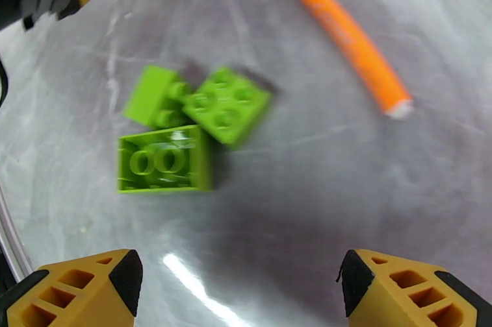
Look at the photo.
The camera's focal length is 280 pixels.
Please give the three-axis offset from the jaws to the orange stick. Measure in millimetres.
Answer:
right: 60 mm, up: 67 mm, forward: 89 mm
